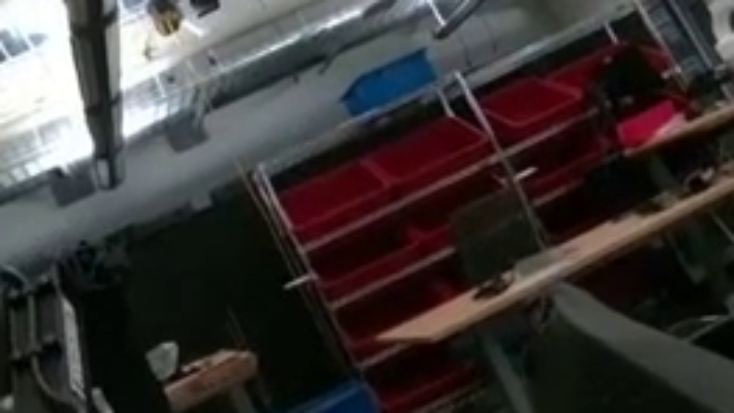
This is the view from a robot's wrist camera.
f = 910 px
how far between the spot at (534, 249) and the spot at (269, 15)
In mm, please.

2114mm

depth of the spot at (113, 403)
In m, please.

0.702m

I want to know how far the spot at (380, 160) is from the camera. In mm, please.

4837mm

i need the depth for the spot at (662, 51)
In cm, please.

519.8cm

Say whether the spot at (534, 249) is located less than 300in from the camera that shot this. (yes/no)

yes

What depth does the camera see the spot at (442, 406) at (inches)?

152.6in

